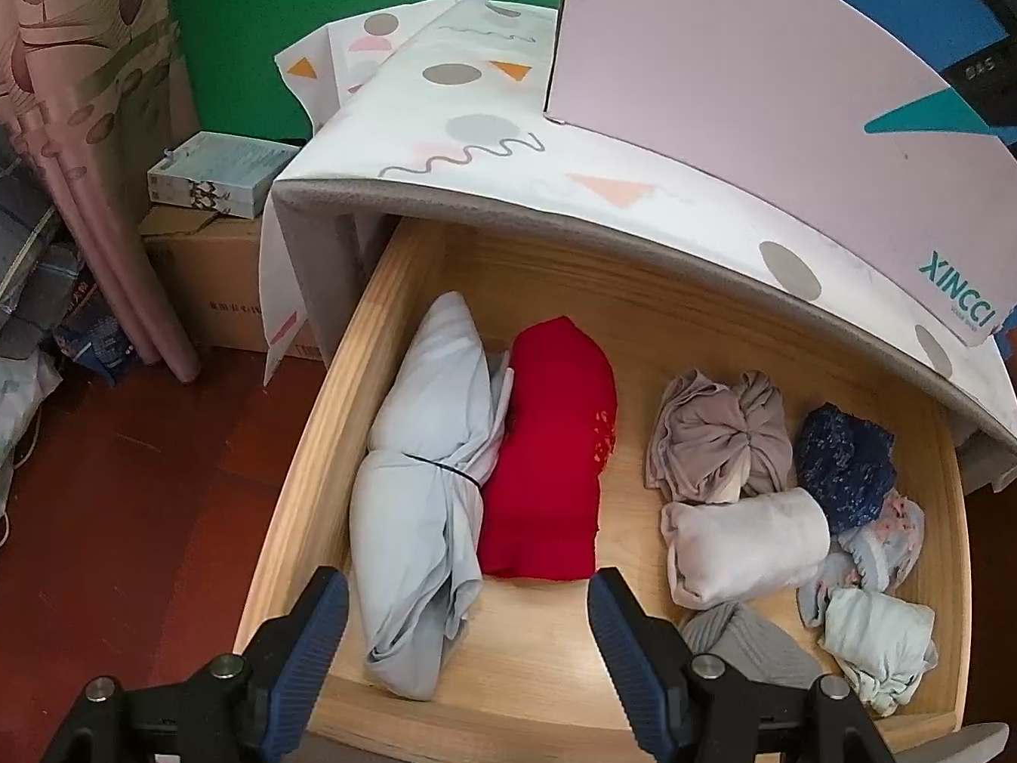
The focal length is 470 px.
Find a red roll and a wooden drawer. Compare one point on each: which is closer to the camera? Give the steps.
Red roll: at (550, 455), depth ≈ 20.8 cm
Wooden drawer: at (291, 509), depth ≈ 15.8 cm
Comparison: 15.8 < 20.8
Answer: wooden drawer
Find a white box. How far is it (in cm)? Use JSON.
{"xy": [775, 116], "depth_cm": 11.6}
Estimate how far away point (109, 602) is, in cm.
47.0
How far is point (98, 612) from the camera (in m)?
0.462
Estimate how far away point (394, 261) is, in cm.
21.2
